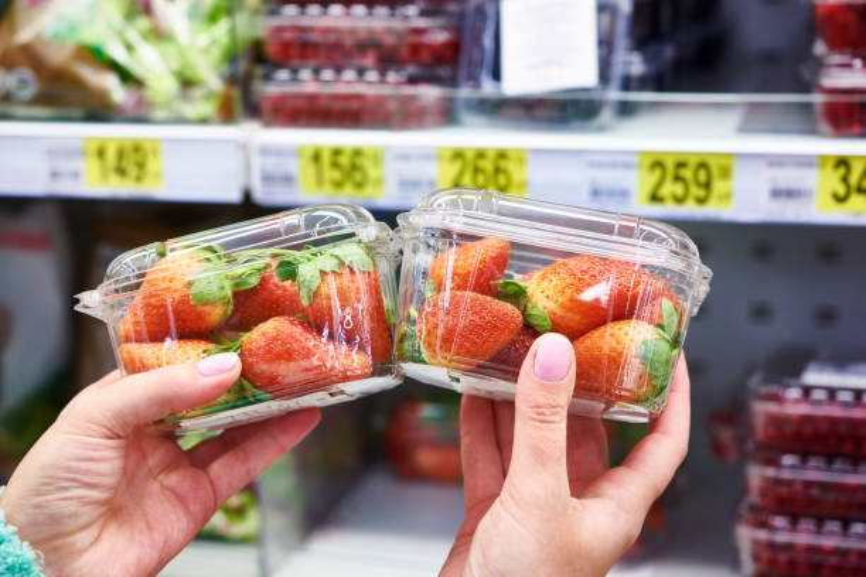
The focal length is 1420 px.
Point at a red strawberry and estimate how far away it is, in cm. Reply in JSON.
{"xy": [595, 293], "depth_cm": 55.4}
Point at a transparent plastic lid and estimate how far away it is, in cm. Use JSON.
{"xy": [242, 241], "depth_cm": 59.7}
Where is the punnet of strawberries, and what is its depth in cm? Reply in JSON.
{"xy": [538, 303], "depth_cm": 55.7}
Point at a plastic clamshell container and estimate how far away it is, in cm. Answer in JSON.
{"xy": [262, 310], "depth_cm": 57.6}
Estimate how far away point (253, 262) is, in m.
0.579
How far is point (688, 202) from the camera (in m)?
0.690
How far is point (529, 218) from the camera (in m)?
0.583
